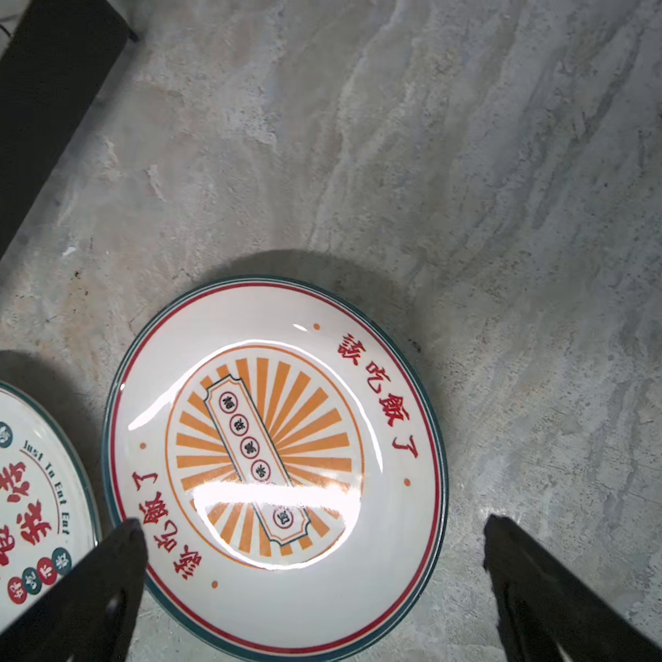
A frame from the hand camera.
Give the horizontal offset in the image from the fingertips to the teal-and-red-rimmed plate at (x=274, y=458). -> 0.022 m to the left, more or less.
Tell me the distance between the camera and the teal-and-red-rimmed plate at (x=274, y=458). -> Roughly 0.225 m.
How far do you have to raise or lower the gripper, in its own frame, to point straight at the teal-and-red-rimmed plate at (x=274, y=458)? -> It's 0.078 m down in the gripper's frame.
